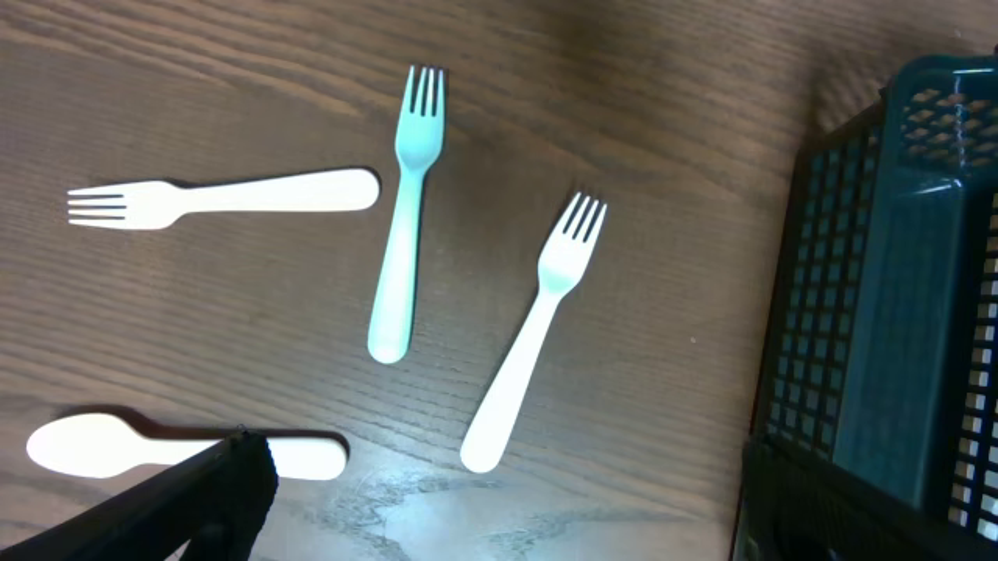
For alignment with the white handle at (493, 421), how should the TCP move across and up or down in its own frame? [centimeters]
0.5 centimeters to the left, 12.0 centimeters down.

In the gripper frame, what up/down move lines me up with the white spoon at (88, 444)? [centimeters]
12.3 centimeters down.

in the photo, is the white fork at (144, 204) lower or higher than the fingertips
Higher.

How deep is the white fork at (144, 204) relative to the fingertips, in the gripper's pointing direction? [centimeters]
Approx. 19.3 centimeters.

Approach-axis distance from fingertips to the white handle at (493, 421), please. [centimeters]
Approx. 14.6 centimeters.

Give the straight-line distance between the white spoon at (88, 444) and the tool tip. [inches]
Approx. 11.2 inches.

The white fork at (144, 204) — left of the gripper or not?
Yes.

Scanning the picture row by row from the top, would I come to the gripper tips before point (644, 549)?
Yes.

